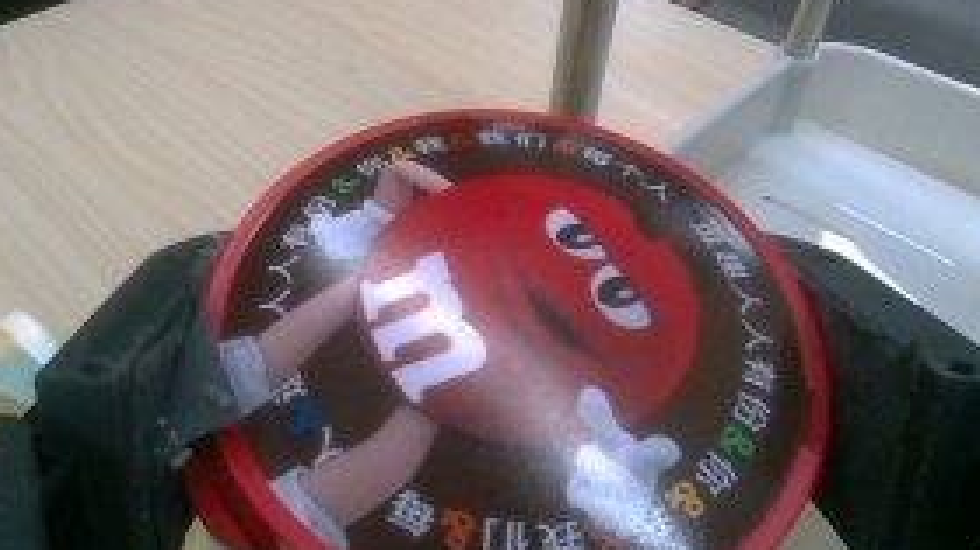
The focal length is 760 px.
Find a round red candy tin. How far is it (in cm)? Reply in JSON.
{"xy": [516, 464], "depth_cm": 7.0}
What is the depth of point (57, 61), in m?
0.44
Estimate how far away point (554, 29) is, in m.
0.47
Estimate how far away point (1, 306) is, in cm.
30.9
